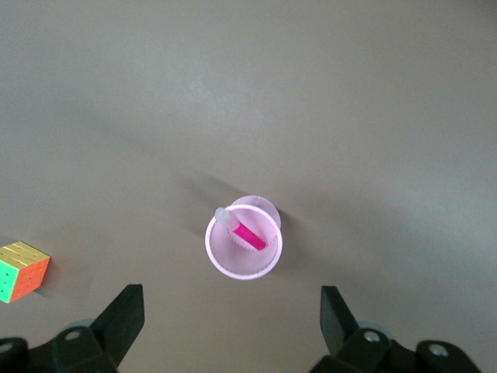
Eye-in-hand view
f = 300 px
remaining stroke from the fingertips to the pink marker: 7 in.
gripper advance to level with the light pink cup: 9 in.
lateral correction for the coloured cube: 13 in to the left.
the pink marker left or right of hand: Left.
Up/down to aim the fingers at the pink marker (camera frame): Up.
